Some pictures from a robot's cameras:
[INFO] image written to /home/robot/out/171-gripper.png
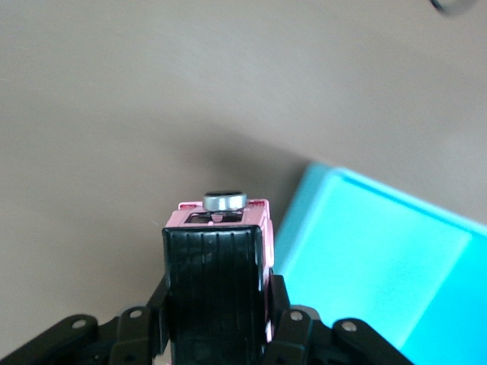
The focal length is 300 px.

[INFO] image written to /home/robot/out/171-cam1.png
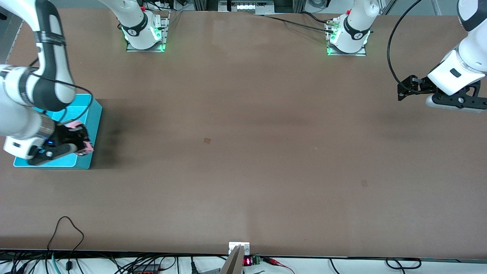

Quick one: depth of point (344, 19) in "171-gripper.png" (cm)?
29.9cm

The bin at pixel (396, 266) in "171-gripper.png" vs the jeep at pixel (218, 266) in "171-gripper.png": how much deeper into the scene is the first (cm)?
23.5cm

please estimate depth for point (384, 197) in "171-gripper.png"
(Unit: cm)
34.1cm

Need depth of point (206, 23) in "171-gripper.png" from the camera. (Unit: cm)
30.0cm

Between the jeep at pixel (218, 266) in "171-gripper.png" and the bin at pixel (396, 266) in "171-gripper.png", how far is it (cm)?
31.4cm

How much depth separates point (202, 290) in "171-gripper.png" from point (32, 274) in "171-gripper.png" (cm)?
23.7cm

